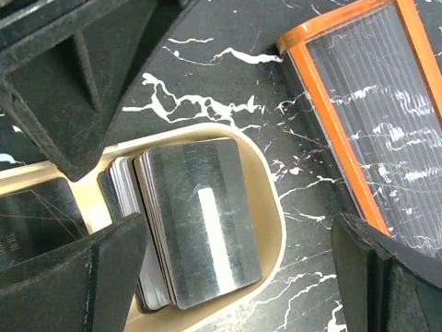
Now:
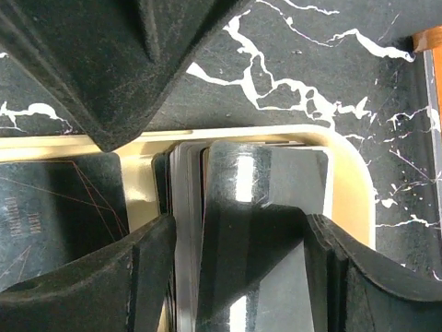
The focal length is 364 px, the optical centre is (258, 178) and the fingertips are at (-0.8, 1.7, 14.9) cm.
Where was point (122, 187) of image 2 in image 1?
[75, 201]
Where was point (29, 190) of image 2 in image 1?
[2, 218]
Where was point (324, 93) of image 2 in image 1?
[219, 99]
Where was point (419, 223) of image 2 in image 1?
[326, 181]
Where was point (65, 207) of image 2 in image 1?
[34, 225]
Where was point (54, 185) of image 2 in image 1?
[21, 210]
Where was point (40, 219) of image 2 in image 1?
[16, 239]
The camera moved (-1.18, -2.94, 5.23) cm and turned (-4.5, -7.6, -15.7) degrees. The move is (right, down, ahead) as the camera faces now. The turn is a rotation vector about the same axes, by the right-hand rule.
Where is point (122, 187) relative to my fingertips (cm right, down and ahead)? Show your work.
Match in image 1: (75, 201)
Lens distortion: small
Without the rotation = (75, 201) rotated by (4.5, 7.6, 15.7) degrees = (135, 131)
Disparity in y = 131 - 187 = -56 px
Pixels from centre = 131 - 178 = -47 px
Depth = (focal length * move down - pixels from centre * move ahead) / disparity = (364 * (-2.94) - (-47) * 5.23) / (-56) = (-1070.16 - (-245.81)) / (-56) = -824.35 / (-56) = 14.7 cm
Right of the camera = (x - centre x) * depth / focal length = (122 - 258) * 14.7 / 364 = -5.5 cm
Down from the camera = (y - centre y) * depth / focal length = (187 - 178) * 14.7 / 364 = 0.4 cm
From the fingertips = (right, down, depth) - fingertips = (-5.5, 0.4, 14.7) - (-0.8, 1.7, 14.9) = (-4.7, -1.3, -0.2) cm
If I closed now, would that point be between the fingertips? maybe
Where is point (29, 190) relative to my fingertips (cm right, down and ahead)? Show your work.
Match in image 1: (2, 218)
Lens distortion: small
Without the rotation = (2, 218) rotated by (4.5, 7.6, 15.7) degrees = (70, 129)
Disparity in y = 129 - 190 = -61 px
Pixels from centre = 129 - 178 = -49 px
Depth = (focal length * move down - pixels from centre * move ahead) / disparity = (364 * (-2.94) - (-49) * 5.23) / (-61) = (-1070.16 - (-256.27)) / (-61) = -813.89 / (-61) = 13.3 cm
Right of the camera = (x - centre x) * depth / focal length = (29 - 258) * 13.3 / 364 = -8.4 cm
Down from the camera = (y - centre y) * depth / focal length = (190 - 178) * 13.3 / 364 = 0.4 cm
From the fingertips = (right, down, depth) - fingertips = (-8.4, 0.4, 13.3) - (-0.8, 1.7, 14.9) = (-7.6, -1.3, -1.6) cm
If I closed now, would that point be between the fingertips? no
